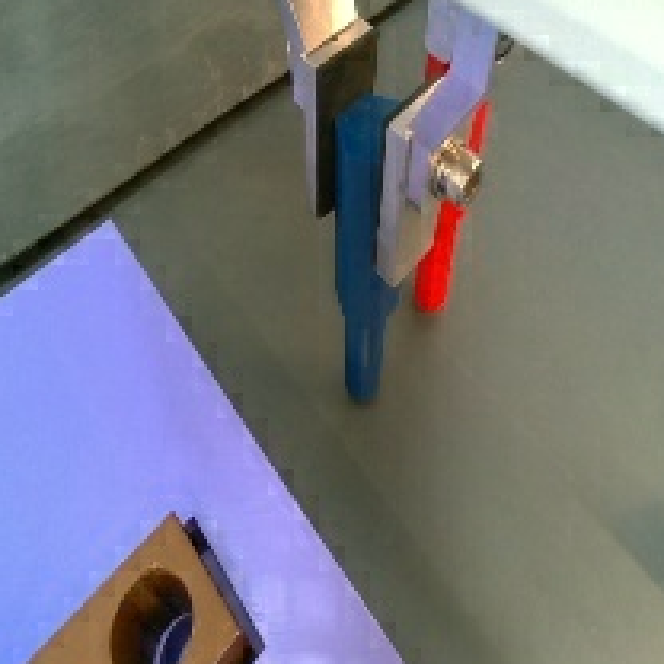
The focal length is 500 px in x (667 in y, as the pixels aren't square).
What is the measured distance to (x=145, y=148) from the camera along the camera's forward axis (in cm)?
27.9

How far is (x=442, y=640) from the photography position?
0.563ft

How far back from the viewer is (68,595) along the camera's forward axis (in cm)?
13.1

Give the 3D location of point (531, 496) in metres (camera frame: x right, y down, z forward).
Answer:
(0.077, 0.048, 0.193)

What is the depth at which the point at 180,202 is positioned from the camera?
27.6 centimetres

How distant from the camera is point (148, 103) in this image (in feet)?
0.911

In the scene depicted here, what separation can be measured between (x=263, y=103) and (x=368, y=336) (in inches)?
6.84

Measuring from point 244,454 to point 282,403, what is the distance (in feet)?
0.230

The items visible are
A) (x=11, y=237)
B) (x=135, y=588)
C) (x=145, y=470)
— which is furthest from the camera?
(x=11, y=237)

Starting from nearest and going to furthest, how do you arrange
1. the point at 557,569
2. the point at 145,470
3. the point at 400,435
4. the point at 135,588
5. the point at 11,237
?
the point at 135,588 < the point at 145,470 < the point at 557,569 < the point at 400,435 < the point at 11,237

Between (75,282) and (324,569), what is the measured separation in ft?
0.390

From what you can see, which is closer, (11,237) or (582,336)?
(582,336)

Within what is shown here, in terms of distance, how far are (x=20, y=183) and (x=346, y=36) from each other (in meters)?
0.198

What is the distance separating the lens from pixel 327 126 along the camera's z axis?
0.142 meters

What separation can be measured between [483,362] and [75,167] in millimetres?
220

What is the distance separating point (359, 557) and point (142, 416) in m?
0.087

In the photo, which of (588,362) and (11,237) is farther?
(11,237)

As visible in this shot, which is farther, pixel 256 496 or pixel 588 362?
pixel 588 362

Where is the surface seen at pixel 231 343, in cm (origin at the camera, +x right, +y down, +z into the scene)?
(-4.6, 0.4, 23.2)

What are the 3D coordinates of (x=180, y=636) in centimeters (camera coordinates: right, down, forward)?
(-4.4, 6.6, 14.5)

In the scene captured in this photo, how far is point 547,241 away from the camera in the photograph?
9.91 inches

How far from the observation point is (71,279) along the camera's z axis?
0.180 m

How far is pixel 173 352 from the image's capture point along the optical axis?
0.164 metres
